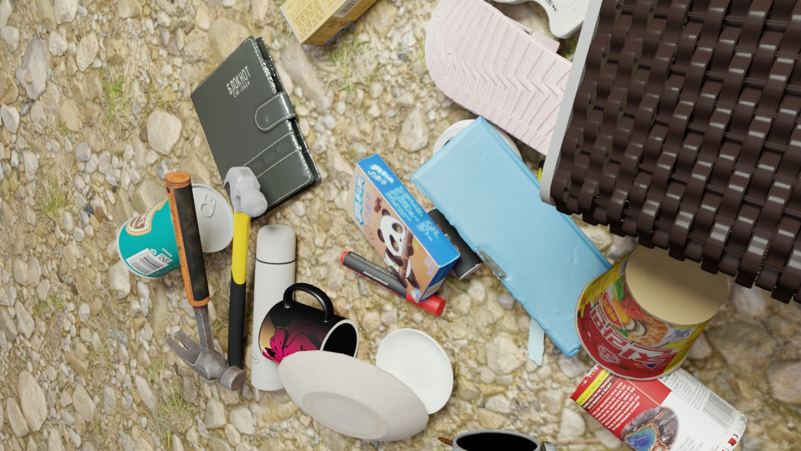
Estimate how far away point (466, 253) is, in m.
0.616
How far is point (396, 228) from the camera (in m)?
0.622
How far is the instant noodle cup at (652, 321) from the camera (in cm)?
45.2
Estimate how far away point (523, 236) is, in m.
0.527
